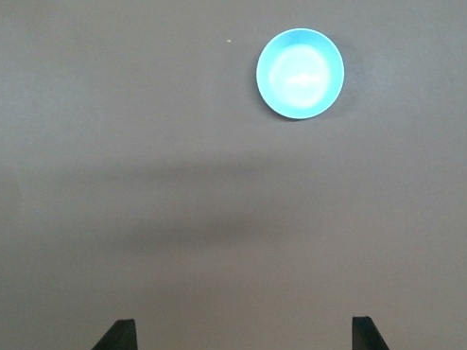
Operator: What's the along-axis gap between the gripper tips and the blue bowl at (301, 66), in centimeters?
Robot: roughly 39.6 centimeters
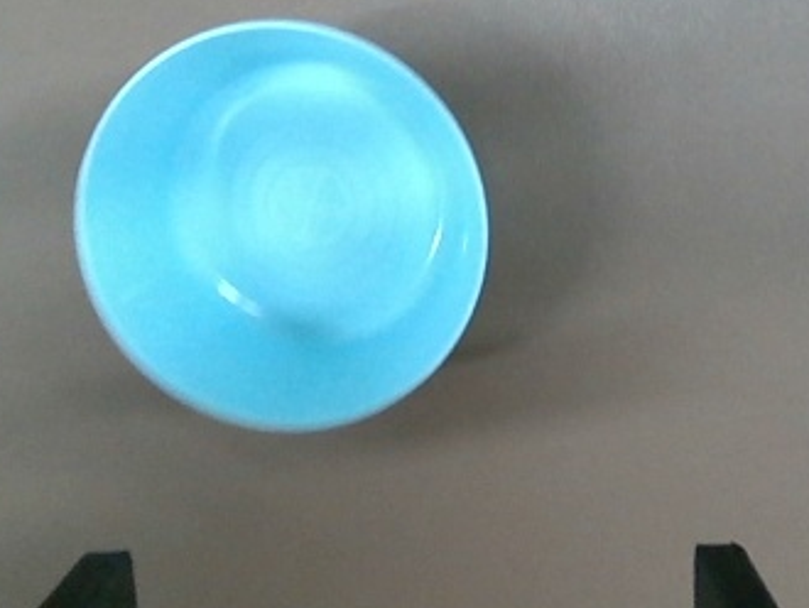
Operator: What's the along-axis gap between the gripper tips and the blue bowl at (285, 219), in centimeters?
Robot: roughly 16.0 centimeters
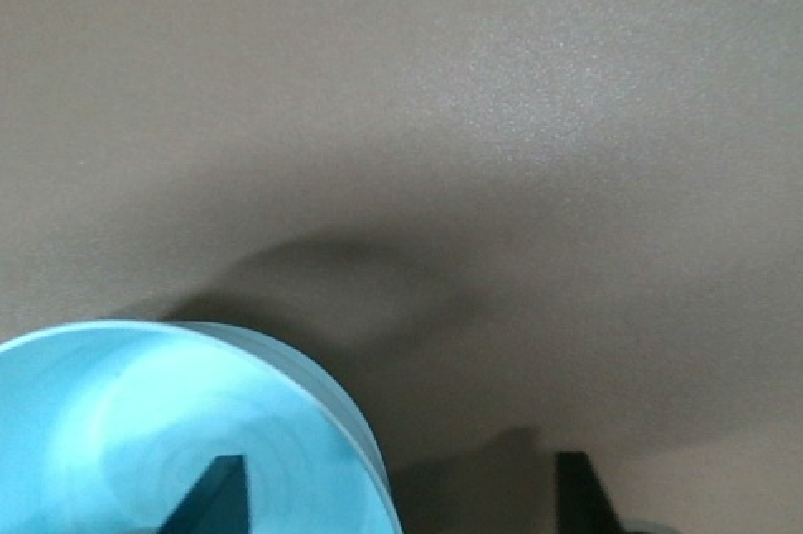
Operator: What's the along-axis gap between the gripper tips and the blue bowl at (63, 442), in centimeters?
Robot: roughly 1.4 centimeters
